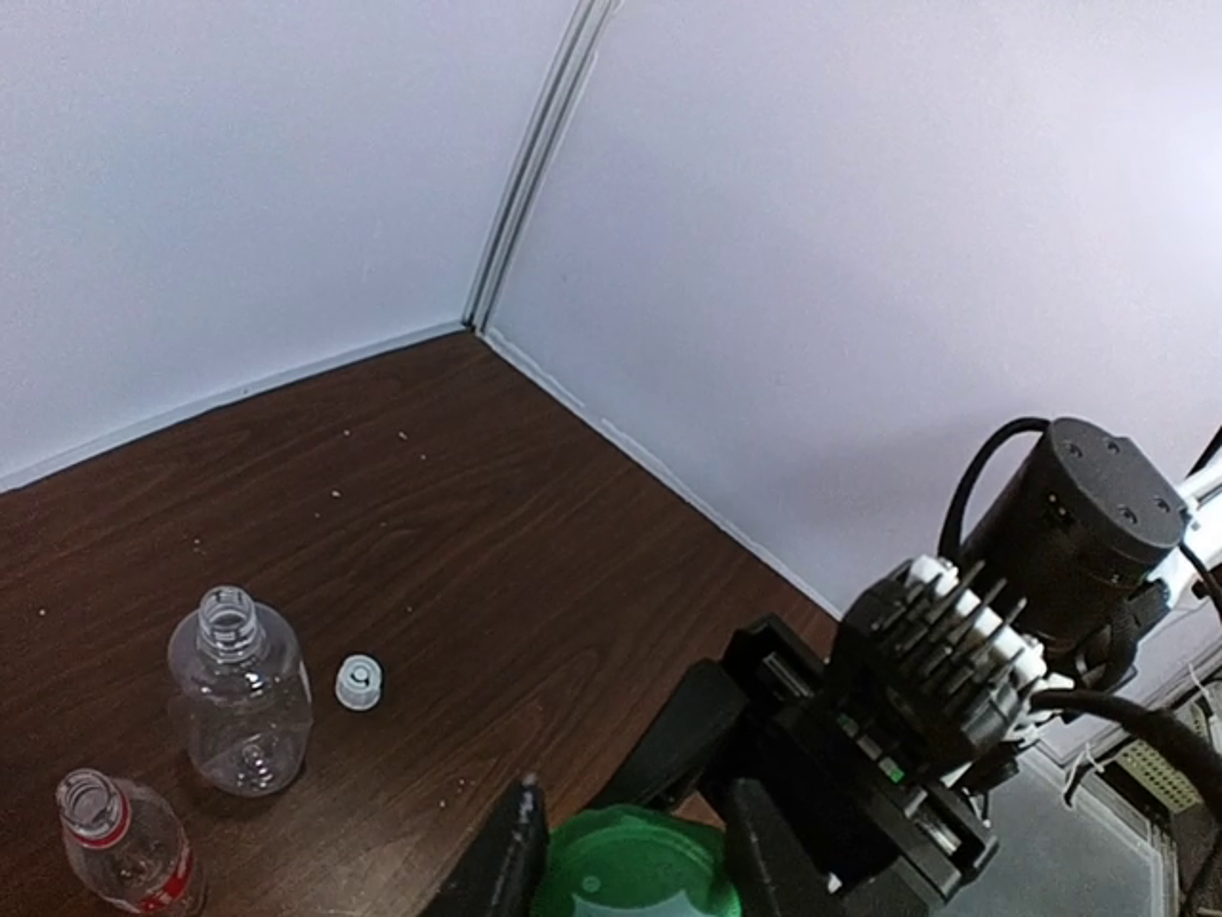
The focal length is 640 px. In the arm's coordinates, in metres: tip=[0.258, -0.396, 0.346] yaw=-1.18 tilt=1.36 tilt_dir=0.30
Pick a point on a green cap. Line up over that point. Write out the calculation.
Green cap: at (621, 860)
Where the gripper would land: (634, 810)
Error right in the image ≈ -0.005 m
Error up in the image ≈ -0.011 m
Image right, in the arm's axes = (cos(yaw), sin(yaw)) = (cos(-1.18), sin(-1.18)) = (0.381, -0.925)
Image up, in the arm's axes = (-sin(yaw), cos(yaw)) = (0.925, 0.381)
Move = error right × image right + error up × image up = -0.005 × (0.381, -0.925) + (-0.011) × (0.925, 0.381) = (-0.012, 0.000) m
Target = tip + move = (0.258, -0.396) + (-0.012, 0.000) = (0.246, -0.396) m
Distance to move = √((-0.012)² + 0.000²) = 0.012 m
Lined up before the move (within 0.02 m)? 0.012 < 0.02, so yes
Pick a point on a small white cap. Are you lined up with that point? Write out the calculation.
Small white cap: at (358, 682)
Where the gripper would land: (634, 810)
Error right in the image ≈ -0.078 m
Error up in the image ≈ 0.190 m
Image right, in the arm's axes = (cos(yaw), sin(yaw)) = (cos(-1.18), sin(-1.18)) = (0.381, -0.925)
Image up, in the arm's axes = (-sin(yaw), cos(yaw)) = (0.925, 0.381)
Move = error right × image right + error up × image up = -0.078 × (0.381, -0.925) + 0.190 × (0.925, 0.381) = (0.146, 0.145) m
Target = tip + move = (0.258, -0.396) + (0.146, 0.145) = (0.404, -0.251) m
Distance to move = √(0.146² + 0.145²) = 0.206 m
Lined up (within 0.02 m)? 0.206 ≥ 0.02, so no
